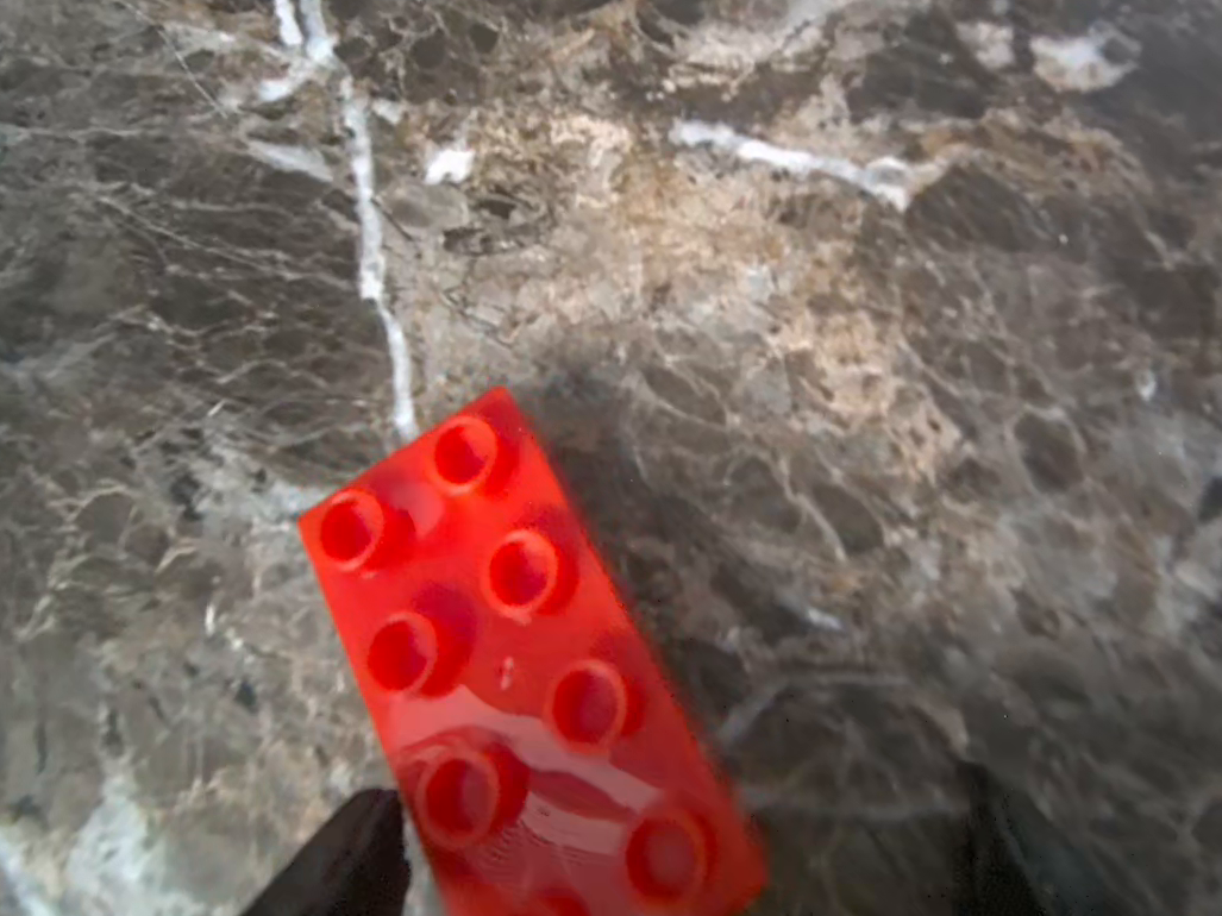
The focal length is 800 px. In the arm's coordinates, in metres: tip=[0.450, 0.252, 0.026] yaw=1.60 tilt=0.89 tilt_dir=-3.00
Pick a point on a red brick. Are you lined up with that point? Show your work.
Red brick: pixel (533, 714)
Where the gripper would land if lowered vertically: (679, 818)
Offset right in the image ~ -0.015 m
Offset up in the image ~ 0.010 m
Image right, in the arm's axes = (cos(yaw), sin(yaw)) = (cos(1.60), sin(1.60)) = (-0.029, 1.000)
Image up, in the arm's axes = (-sin(yaw), cos(yaw)) = (-1.000, -0.029)
Move = offset right * image right + offset up * image up = -0.015 * (-0.029, 1.000) + 0.010 * (-1.000, -0.029) = (-0.010, -0.015) m
New position = tip + move = (0.450, 0.252) + (-0.010, -0.015) = (0.440, 0.237) m
Length of the move = sqrt((-0.010)**2 + (-0.015)**2) = 0.018 m
Lined up (within 0.02 m)? 0.018 < 0.02, so yes
